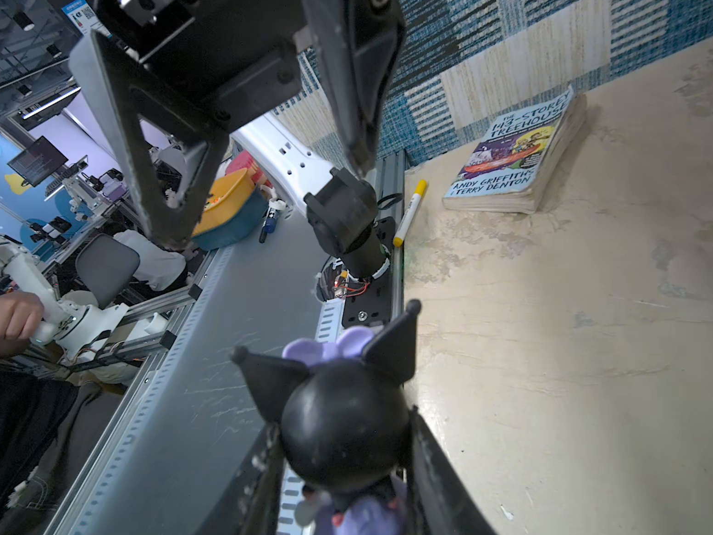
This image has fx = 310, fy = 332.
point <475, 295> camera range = 36.7cm
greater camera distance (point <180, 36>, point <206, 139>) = point <206, 139>
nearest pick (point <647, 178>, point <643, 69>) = point <647, 178>
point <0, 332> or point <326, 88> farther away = point <0, 332>
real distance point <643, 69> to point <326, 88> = 61.2cm
